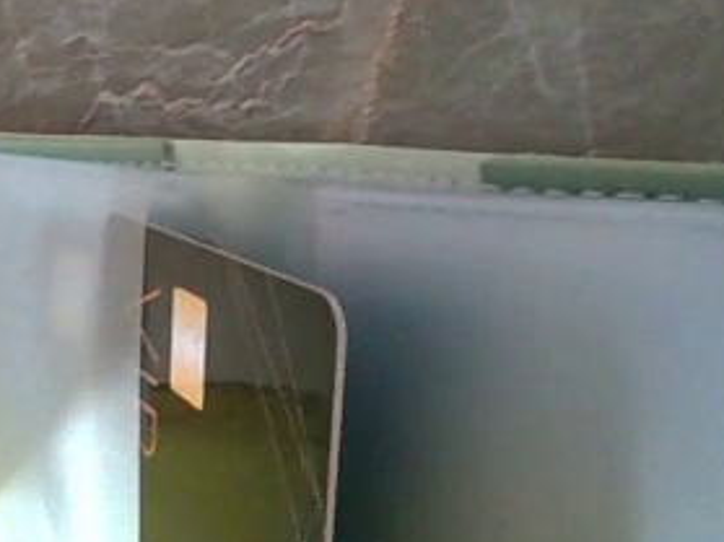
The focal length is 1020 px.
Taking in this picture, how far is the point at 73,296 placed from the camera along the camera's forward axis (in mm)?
126

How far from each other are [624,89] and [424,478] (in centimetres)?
3.9

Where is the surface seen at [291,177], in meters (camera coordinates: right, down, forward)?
(-0.008, -0.010, 0.107)

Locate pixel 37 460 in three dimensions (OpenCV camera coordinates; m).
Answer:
(-0.044, 0.026, 0.134)

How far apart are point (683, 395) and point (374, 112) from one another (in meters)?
0.042

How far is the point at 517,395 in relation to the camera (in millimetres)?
91

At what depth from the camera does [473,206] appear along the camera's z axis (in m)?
0.093

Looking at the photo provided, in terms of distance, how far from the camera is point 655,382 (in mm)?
83

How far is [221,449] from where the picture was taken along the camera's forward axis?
3.95 inches

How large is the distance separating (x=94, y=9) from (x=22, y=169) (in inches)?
0.96

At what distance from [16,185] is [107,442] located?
0.130ft

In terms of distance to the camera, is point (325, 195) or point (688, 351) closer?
point (688, 351)

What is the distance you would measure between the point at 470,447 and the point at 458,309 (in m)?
0.012

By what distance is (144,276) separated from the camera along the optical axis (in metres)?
0.113

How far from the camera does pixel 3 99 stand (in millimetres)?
152

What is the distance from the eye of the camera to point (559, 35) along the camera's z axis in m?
0.092

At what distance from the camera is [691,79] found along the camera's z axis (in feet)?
0.279

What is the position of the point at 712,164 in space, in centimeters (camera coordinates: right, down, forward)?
(2.7, -0.8, 8.4)
